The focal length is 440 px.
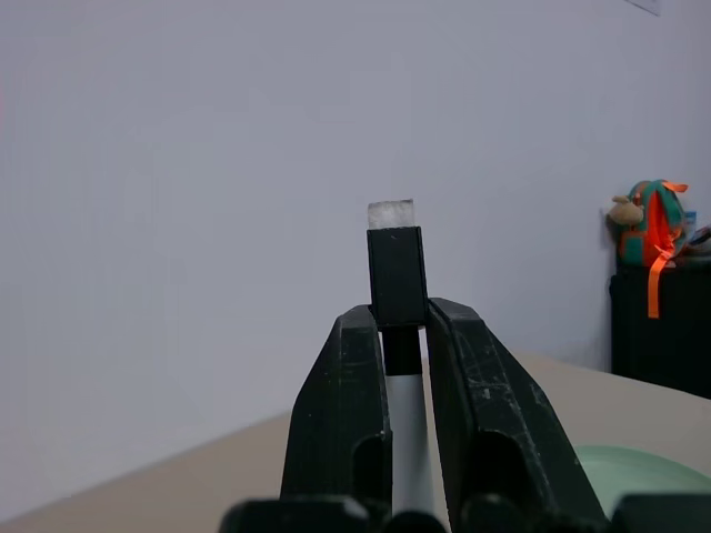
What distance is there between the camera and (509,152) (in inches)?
34.00

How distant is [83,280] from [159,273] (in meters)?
0.08

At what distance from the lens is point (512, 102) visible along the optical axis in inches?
33.73

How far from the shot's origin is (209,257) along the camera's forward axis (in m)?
0.58

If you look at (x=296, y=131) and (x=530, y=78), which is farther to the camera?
(x=530, y=78)

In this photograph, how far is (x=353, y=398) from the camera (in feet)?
0.21

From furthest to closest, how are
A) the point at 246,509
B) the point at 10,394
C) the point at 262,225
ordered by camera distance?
the point at 262,225, the point at 10,394, the point at 246,509

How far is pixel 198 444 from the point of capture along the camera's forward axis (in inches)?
22.89

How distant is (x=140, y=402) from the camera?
54.4 cm

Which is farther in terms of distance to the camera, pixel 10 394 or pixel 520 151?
pixel 520 151

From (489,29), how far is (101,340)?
823 mm

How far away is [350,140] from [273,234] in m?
0.19

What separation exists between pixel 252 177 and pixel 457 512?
0.58 meters

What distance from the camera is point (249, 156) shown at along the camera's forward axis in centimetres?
59.2

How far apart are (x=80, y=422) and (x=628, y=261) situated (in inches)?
45.23

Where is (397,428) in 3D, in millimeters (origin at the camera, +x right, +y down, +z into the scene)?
(9, 34, 95)

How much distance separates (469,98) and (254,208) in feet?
1.52

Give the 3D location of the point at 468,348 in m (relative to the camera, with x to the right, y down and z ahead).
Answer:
(0.019, 0.013, 0.074)

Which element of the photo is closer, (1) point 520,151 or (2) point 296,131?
(2) point 296,131

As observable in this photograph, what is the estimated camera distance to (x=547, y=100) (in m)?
0.90

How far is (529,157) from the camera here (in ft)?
2.92

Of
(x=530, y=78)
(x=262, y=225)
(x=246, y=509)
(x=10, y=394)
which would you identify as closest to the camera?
(x=246, y=509)

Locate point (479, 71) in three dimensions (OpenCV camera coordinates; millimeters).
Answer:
(228, -369, 812)
